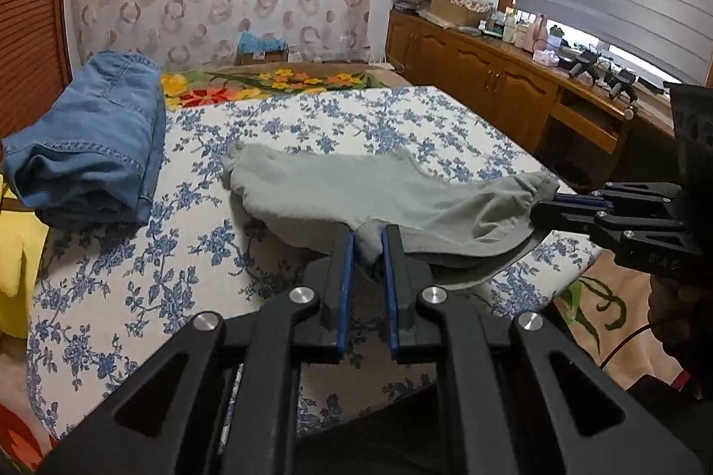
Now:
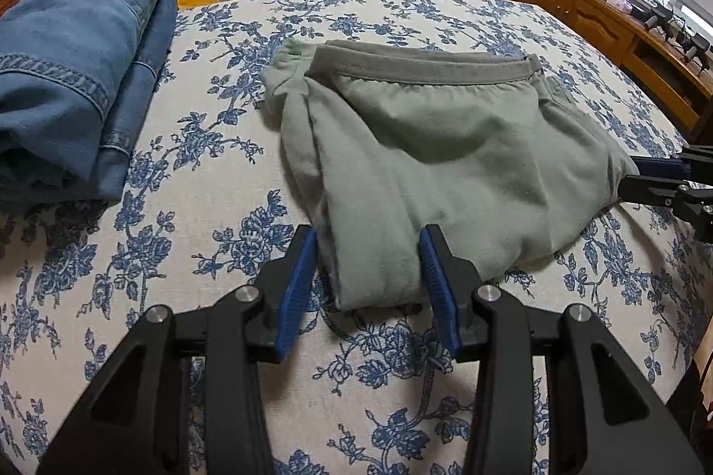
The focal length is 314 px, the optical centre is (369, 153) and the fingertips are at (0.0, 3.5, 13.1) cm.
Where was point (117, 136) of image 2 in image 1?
[146, 192]
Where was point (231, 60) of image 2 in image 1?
[203, 152]
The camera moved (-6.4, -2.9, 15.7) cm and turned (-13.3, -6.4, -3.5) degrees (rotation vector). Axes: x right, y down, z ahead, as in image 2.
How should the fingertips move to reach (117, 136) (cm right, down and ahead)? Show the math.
Match in image 1: (146, 192)
Lens distortion: too large to triangulate
Estimated depth: about 12.8 cm
Right of the camera: about -13.7 cm
Down from the camera: about -0.9 cm
From the fingertips = (right, down, depth) - fingertips = (-13.7, -0.9, 12.8) - (0.0, 3.5, 13.1) = (-13.7, -4.4, -0.3) cm
Between the fingers? no
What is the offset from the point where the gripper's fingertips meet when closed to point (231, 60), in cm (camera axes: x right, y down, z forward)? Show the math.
Match in image 1: (203, 152)
Lens distortion: too large to triangulate
Estimated depth: about 21.3 cm
Right of the camera: about -10.5 cm
Down from the camera: about -7.0 cm
From the fingertips = (right, down, depth) - fingertips = (-10.5, -7.0, 21.3) - (0.0, 3.5, 13.1) = (-10.5, -10.5, 8.2) cm
Between the fingers? no
